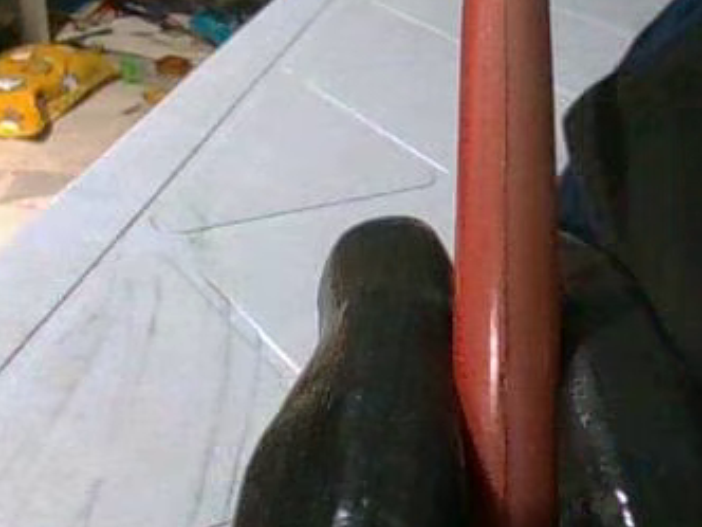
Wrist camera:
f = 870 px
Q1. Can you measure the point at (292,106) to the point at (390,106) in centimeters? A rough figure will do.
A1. Measured in 3D, the distance from the point at (292,106) to the point at (390,106) is 4 cm.

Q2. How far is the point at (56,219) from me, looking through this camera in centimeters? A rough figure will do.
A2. The z-distance from the camera to the point at (56,219) is 29 cm.

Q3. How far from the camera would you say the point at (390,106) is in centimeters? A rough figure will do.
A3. The range from the camera to the point at (390,106) is 39 cm.

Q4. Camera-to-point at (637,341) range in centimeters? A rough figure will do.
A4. From the lens, the point at (637,341) is about 7 cm away.

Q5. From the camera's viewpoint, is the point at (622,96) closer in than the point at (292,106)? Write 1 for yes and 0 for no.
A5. 1

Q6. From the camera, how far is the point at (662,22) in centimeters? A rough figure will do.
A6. The range from the camera to the point at (662,22) is 31 cm.

